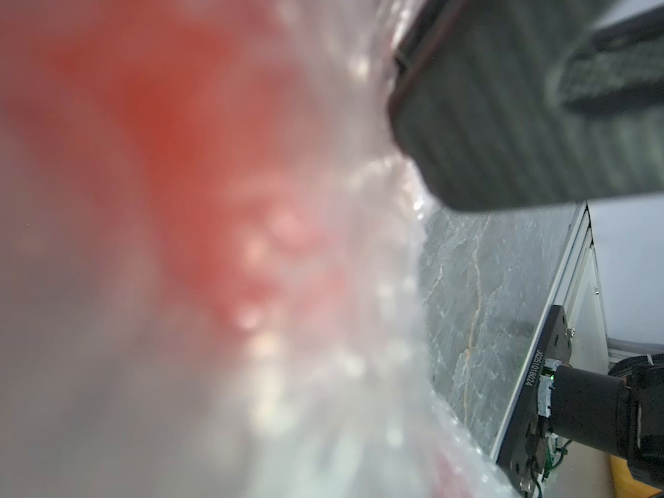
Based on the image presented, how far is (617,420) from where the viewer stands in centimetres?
28.4

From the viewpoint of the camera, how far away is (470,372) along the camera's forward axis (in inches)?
9.78

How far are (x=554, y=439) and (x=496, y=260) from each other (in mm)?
215

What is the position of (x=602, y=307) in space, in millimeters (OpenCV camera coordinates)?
(444, 89, 580)

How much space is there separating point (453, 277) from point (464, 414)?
9.1cm

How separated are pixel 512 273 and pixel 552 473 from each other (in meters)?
0.223

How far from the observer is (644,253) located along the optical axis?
514 millimetres

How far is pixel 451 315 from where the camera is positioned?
229 millimetres

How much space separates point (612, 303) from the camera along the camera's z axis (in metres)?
0.585

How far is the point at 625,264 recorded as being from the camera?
53.9 centimetres

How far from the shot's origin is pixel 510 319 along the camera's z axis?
0.993 feet

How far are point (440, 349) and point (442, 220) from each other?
0.077 m

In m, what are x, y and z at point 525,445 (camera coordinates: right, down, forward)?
(0.165, 0.157, 0.303)

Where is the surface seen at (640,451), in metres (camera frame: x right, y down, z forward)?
(0.226, 0.139, 0.266)

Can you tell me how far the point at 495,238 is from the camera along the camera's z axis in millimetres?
280

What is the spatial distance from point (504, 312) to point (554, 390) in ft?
0.301

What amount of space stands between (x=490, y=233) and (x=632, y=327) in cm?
50.8

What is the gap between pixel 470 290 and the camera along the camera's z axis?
249mm
